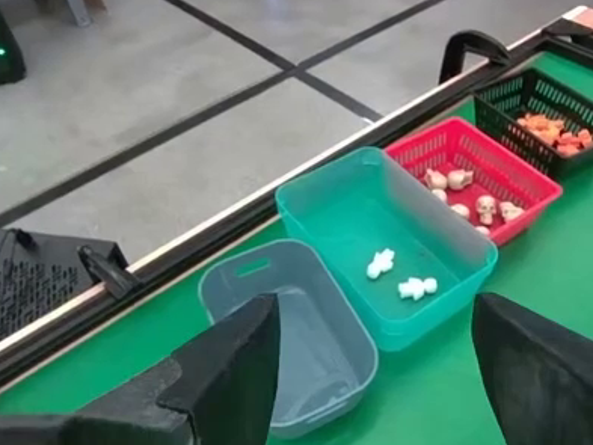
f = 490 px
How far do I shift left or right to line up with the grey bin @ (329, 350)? 1.3cm to the left to line up with the grey bin @ (329, 350).
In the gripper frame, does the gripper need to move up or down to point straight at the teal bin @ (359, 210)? For pointing at the teal bin @ (359, 210), the required vertical shift in the gripper's own frame is down.
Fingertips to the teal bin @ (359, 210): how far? roughly 42.7cm
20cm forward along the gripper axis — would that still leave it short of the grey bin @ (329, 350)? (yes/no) yes
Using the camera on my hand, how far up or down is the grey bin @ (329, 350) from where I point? 18.5cm down relative to the gripper axis.
